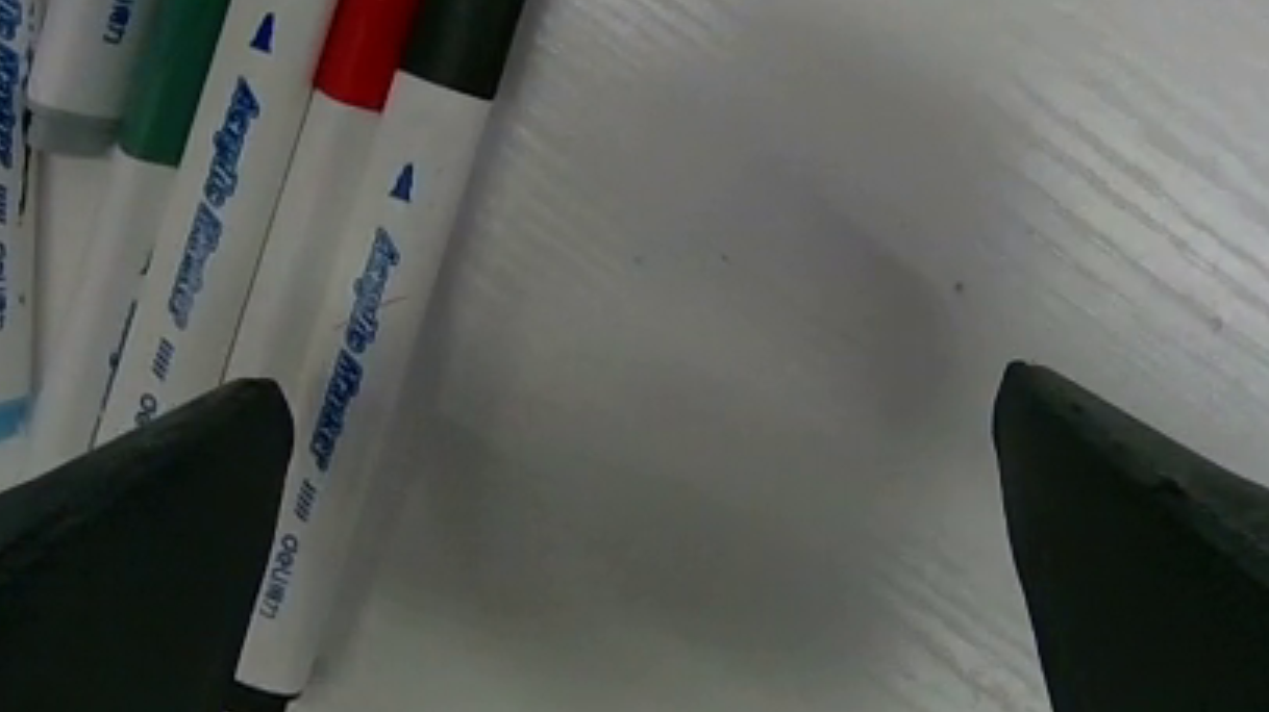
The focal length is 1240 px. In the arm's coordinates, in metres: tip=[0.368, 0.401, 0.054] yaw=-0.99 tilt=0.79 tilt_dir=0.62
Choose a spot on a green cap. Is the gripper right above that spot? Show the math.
Green cap: pixel (185, 26)
Where the gripper would land: (647, 373)
Error right in the image ≈ -0.057 m
Error up in the image ≈ 0.046 m
Image right, in the arm's axes = (cos(yaw), sin(yaw)) = (cos(-0.99), sin(-0.99)) = (0.549, -0.836)
Image up, in the arm's axes = (-sin(yaw), cos(yaw)) = (0.836, 0.549)
Move = error right × image right + error up × image up = -0.057 × (0.549, -0.836) + 0.046 × (0.836, 0.549) = (0.007, 0.073) m
Goal = tip + move = (0.368, 0.401) + (0.007, 0.073) = (0.375, 0.474) m
Distance to move = √(0.007² + 0.073²) = 0.073 m
Lined up (within 0.02 m)? 0.073 ≥ 0.02, so no
